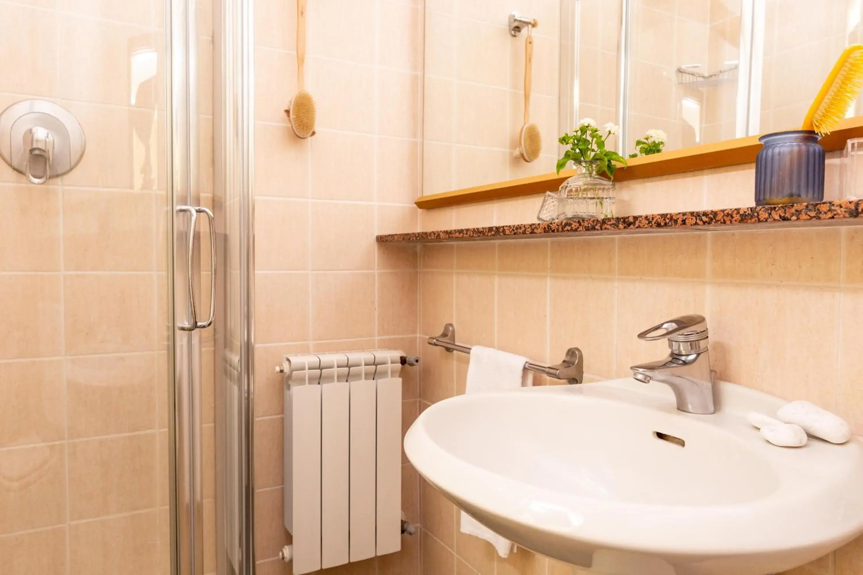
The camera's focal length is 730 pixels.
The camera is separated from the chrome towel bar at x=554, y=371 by 1.36 meters.
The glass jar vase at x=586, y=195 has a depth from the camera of 1.26 meters.
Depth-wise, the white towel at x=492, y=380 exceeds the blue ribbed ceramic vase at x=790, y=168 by 0.58 meters.
